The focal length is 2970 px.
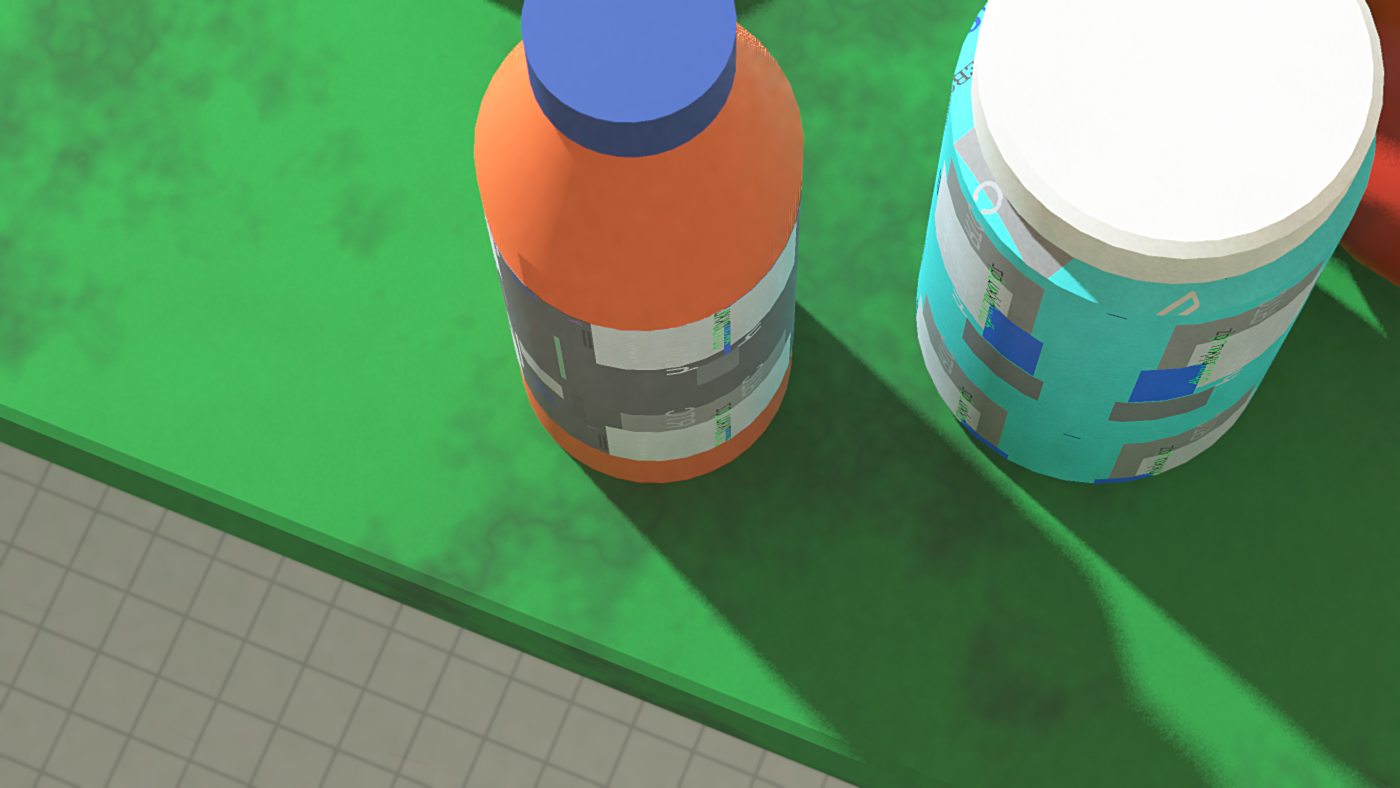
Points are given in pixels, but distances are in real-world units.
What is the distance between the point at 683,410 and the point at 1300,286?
0.107 meters

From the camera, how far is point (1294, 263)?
0.450 meters

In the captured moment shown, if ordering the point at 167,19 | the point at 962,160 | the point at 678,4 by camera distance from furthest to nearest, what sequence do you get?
1. the point at 167,19
2. the point at 962,160
3. the point at 678,4

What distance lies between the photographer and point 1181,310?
450mm

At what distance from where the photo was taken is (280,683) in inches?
55.63

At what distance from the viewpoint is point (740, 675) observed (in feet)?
1.759

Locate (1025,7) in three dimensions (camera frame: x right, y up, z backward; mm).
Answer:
(49, 58, -443)

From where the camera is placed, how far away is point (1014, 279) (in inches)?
18.20

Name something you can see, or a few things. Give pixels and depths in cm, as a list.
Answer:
- bottle (645, 229): 43.7 cm

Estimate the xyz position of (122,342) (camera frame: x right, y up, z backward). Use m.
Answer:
(-0.108, 0.010, -0.556)

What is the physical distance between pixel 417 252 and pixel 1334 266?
0.172 metres

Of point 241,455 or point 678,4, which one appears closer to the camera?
point 678,4

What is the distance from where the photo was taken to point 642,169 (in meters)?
0.428

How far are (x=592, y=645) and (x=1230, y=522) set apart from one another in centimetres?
11.9

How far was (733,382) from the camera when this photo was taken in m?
0.503

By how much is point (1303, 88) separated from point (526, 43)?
0.116 metres

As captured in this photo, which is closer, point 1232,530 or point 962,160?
point 962,160

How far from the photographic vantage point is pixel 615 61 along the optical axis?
412 mm
